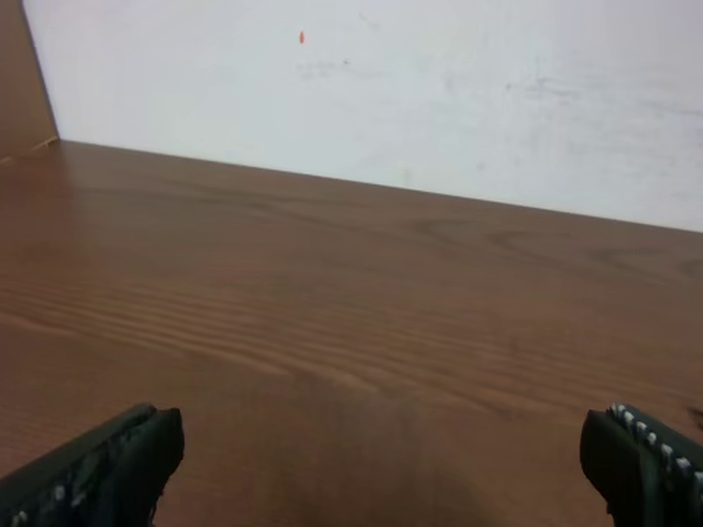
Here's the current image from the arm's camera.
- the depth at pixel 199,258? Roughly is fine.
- 45 centimeters
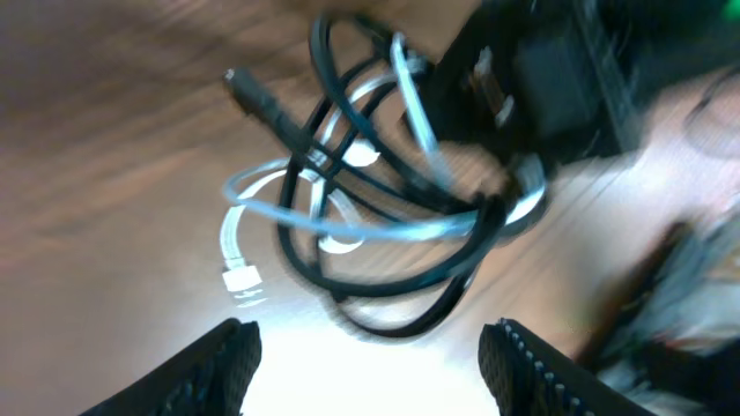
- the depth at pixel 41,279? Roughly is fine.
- 22 centimeters
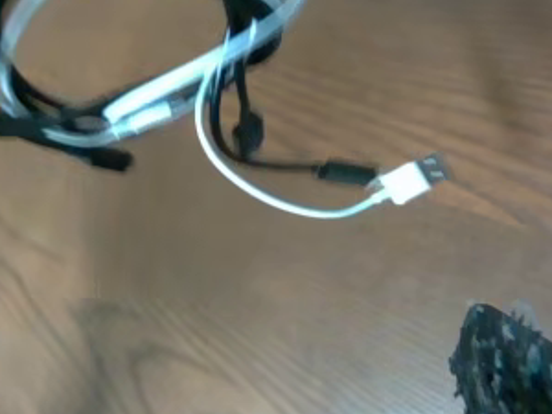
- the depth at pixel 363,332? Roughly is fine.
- 41 centimeters
